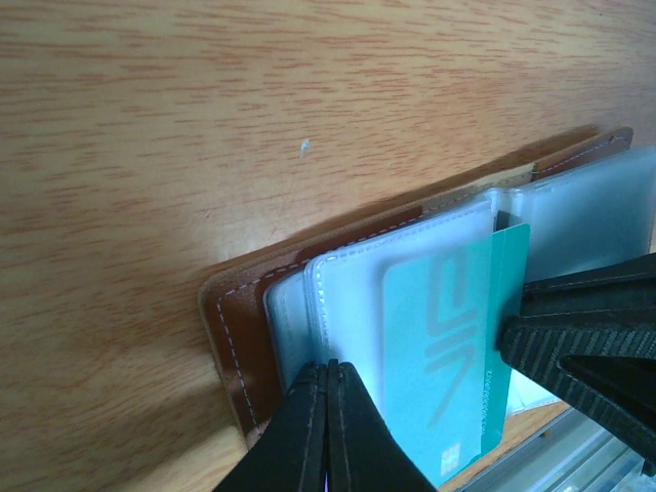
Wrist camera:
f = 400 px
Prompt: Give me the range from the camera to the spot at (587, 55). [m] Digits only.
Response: 0.127

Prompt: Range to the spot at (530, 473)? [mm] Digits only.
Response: 213

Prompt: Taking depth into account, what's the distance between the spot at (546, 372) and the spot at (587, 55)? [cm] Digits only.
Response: 10.0

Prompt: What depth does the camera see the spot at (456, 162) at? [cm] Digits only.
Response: 10.8

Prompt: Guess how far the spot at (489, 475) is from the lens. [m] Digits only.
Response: 0.207

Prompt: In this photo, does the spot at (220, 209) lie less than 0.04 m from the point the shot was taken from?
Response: no

